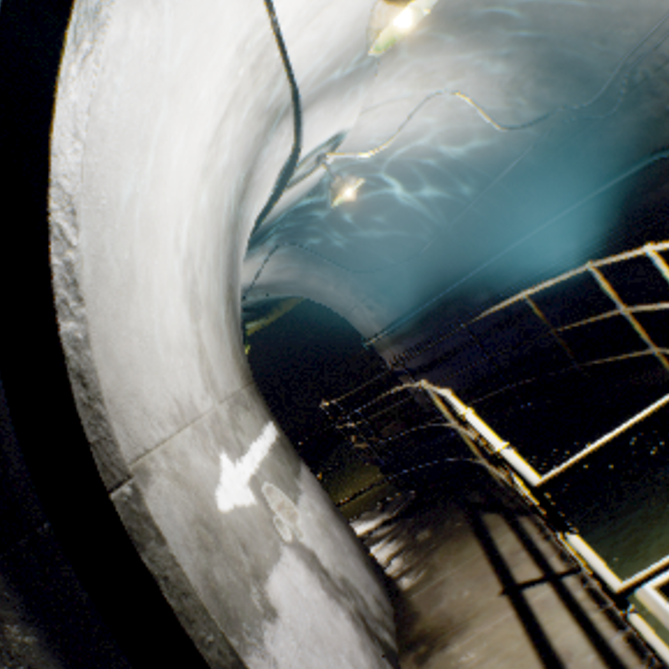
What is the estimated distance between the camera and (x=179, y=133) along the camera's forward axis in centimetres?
417

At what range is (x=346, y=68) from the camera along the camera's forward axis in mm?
6234

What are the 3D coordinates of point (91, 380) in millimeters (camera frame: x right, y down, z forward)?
(-805, 153, 2331)

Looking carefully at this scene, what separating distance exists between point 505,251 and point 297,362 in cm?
1412

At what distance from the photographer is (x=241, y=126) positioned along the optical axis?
545 centimetres

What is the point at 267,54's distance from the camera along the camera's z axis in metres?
5.03

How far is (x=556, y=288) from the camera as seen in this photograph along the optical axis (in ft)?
34.1

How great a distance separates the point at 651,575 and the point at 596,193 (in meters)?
6.48

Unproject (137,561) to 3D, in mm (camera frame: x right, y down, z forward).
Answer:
(-612, 702, 2156)

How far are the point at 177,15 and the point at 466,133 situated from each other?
6.15 metres

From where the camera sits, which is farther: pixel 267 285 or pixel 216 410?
pixel 267 285

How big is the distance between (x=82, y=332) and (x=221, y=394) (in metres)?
2.96

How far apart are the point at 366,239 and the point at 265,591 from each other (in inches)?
324

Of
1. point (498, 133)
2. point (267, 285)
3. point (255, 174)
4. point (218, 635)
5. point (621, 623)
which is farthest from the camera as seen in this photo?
point (267, 285)

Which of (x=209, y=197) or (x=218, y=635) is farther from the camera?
(x=209, y=197)

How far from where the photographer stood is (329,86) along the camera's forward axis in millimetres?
6347

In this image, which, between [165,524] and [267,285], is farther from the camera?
[267,285]

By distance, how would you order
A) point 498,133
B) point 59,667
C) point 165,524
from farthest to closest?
point 498,133 > point 165,524 > point 59,667

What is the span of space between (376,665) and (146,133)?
3.48 m

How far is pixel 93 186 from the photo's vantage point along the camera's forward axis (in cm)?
309

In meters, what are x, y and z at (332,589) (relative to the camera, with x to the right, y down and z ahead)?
(-0.04, 1.74, 4.93)

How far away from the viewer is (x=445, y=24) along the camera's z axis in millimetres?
6911

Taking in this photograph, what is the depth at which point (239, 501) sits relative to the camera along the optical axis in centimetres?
430
